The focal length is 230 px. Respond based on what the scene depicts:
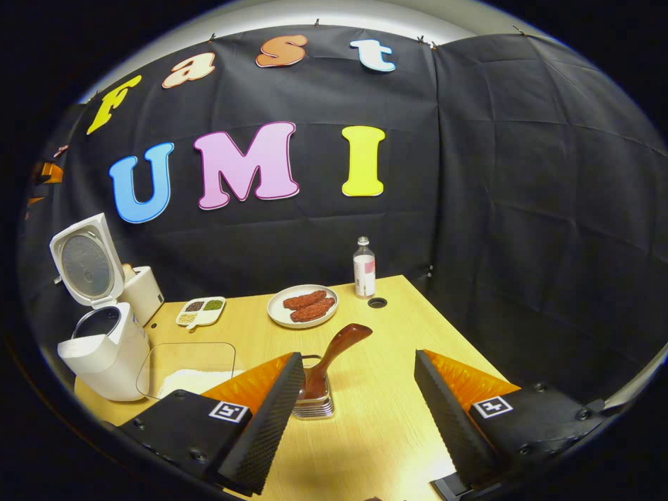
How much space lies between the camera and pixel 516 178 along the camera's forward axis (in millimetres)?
544

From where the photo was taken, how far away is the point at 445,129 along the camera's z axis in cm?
75.5

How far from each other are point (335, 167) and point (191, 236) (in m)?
0.579

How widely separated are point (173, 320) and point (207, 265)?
0.880 ft

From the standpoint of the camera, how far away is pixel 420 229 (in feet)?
2.969

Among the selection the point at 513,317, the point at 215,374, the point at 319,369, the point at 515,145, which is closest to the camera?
the point at 319,369

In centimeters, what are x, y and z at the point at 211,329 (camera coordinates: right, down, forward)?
(-34.2, 24.1, 52.2)

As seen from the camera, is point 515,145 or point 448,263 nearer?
point 515,145

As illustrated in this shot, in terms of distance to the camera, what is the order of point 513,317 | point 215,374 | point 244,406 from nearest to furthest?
1. point 244,406
2. point 215,374
3. point 513,317

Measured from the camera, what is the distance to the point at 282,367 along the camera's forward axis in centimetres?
11.4

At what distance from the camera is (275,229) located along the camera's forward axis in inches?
30.04

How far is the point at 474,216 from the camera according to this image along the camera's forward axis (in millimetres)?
736

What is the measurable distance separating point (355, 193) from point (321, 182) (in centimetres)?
12.8

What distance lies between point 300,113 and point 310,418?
92.2 centimetres

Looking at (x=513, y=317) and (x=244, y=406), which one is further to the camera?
(x=513, y=317)

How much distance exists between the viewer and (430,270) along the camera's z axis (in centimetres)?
98.4

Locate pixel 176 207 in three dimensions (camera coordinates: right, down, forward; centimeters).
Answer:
(-56.4, -17.2, 64.7)

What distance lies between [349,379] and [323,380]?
0.372 ft

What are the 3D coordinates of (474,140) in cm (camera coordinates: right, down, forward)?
(52.6, -49.2, 65.5)

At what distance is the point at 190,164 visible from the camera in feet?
2.016

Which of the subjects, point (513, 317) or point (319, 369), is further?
point (513, 317)

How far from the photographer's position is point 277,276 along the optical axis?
81.4 cm

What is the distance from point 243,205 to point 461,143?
86.9cm
